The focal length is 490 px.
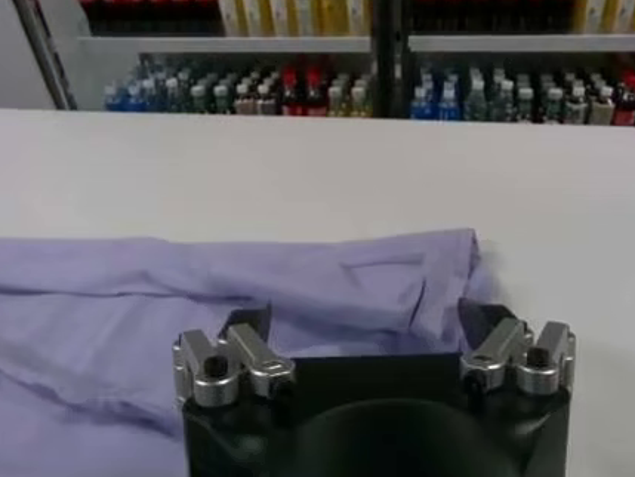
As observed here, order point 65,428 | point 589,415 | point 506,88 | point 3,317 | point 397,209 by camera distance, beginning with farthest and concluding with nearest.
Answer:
1. point 506,88
2. point 397,209
3. point 3,317
4. point 65,428
5. point 589,415

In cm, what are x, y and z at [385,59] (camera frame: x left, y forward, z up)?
(-18.1, 127.9, 46.9)

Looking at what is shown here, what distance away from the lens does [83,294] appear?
1.318 ft

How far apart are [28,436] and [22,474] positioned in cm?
2.6

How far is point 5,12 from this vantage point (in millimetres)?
2229

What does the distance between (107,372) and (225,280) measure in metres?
0.098

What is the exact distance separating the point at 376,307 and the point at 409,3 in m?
1.172

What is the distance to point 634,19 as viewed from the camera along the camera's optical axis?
1167mm

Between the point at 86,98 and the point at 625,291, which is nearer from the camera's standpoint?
the point at 625,291

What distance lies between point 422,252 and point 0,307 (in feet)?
1.064

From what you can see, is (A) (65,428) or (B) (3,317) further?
(B) (3,317)

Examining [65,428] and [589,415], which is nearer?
[589,415]

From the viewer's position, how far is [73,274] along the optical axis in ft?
1.383

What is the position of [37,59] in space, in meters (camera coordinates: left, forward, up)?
(1.215, 2.307, 0.782)

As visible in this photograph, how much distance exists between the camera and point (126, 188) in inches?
21.49

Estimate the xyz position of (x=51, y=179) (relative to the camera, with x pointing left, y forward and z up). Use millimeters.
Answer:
(293, 584, 65)

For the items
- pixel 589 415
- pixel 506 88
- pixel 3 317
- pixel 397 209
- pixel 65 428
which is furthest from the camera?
pixel 506 88

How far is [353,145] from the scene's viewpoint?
58.3 centimetres

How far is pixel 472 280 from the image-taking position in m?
0.361

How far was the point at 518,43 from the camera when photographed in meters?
1.227

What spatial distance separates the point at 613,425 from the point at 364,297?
0.569 feet

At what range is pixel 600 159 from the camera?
504 mm

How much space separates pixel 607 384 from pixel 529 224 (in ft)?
0.582
